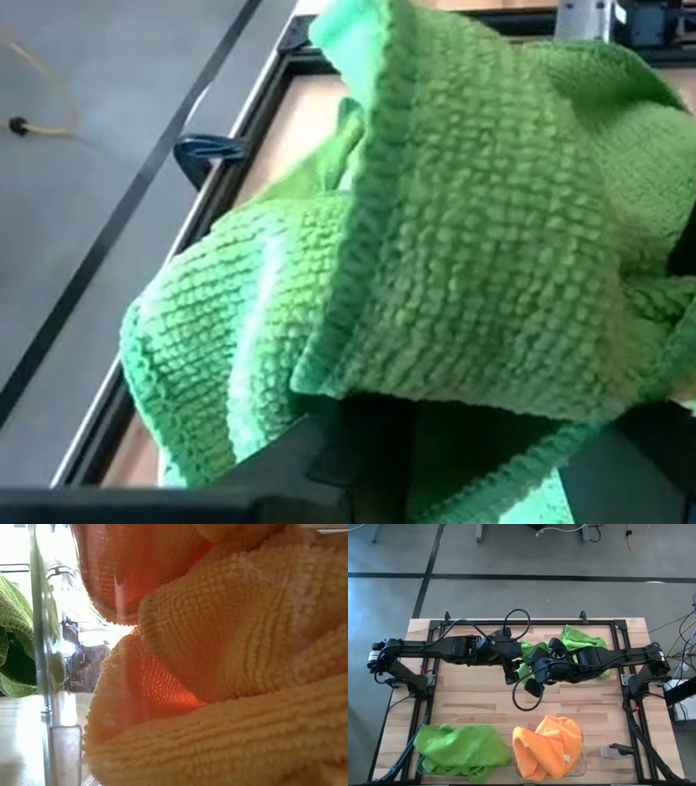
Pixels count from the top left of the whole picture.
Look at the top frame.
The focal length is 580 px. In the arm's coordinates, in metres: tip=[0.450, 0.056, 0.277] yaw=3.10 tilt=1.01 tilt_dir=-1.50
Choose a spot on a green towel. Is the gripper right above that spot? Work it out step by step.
Green towel: at (513, 226)
Spot straight below the gripper: (481, 368)
Gap right in the image ~ 0.008 m
Gap up in the image ~ -0.009 m, after correcting for the viewing angle (in raw pixels, the point is above the landing spot)
Image right, in the arm's axes = (cos(yaw), sin(yaw)) = (cos(3.10), sin(3.10)) = (-0.999, 0.042)
Image up, in the arm's axes = (-sin(yaw), cos(yaw)) = (-0.042, -0.999)
Move = gap right * image right + gap up * image up = 0.008 * (-0.999, 0.042) + (-0.009) * (-0.042, -0.999) = (-0.008, 0.009) m
New position = tip + move = (0.450, 0.056) + (-0.008, 0.009) = (0.442, 0.065) m
Distance to move = sqrt((-0.008)**2 + 0.009**2) = 0.012 m
Lined up (within 0.02 m)? 0.012 < 0.02, so yes
